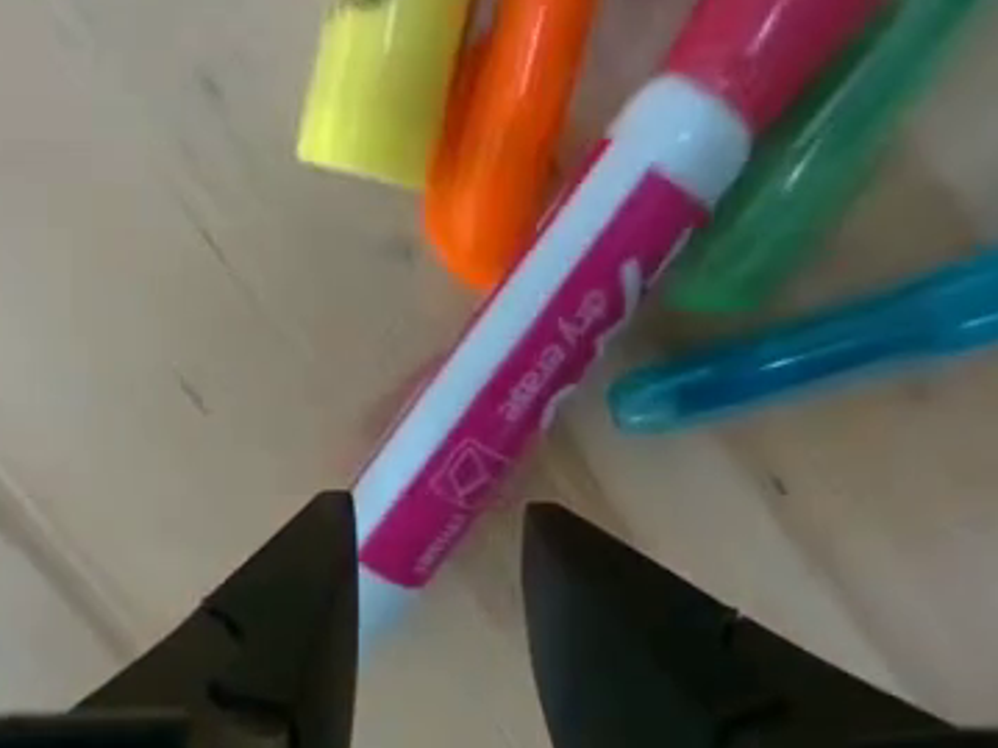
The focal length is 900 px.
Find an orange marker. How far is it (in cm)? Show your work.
Pixel: (526, 68)
Edges: (465, 53), (574, 87)
Apparent size = sqrt((574 - 465)**2 + (87 - 53)**2) = 114 px
Real size ~ 1.5 cm
Distance = focal length * real size / apparent size = 900 * 1.5 / 114 = 11.8 cm
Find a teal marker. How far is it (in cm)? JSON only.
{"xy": [943, 312], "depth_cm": 11.8}
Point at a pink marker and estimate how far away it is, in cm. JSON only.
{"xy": [582, 318], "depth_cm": 11.6}
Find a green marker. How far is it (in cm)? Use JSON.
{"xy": [877, 98], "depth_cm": 11.5}
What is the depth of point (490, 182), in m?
0.12
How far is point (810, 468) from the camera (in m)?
0.13
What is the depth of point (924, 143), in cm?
11.8
